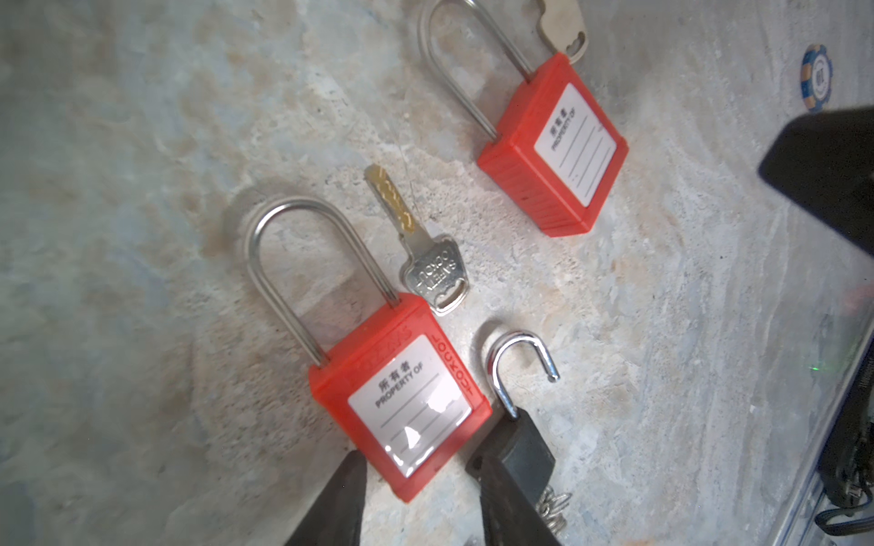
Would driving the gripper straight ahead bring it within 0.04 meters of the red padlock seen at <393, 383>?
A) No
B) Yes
B
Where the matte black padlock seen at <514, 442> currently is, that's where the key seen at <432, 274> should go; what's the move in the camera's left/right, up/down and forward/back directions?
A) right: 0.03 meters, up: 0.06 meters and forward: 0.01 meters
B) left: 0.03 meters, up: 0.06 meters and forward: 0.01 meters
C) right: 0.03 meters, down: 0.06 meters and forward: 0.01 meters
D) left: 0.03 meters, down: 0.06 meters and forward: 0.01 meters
C
